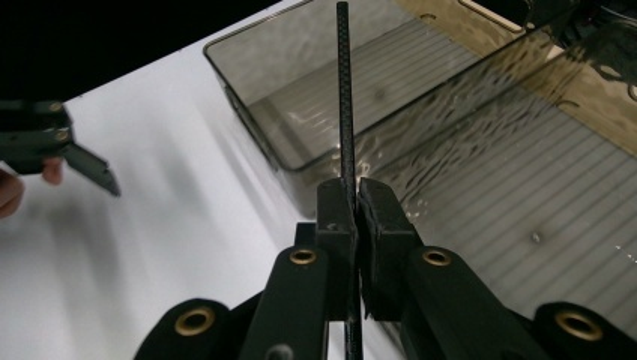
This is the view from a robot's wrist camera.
depth at the spot at (99, 309) = 0.25 meters
the spot at (256, 249) distance from viewpoint = 0.26 meters
Euclidean the spot at (540, 20)–the spot at (440, 159) = 0.16 meters
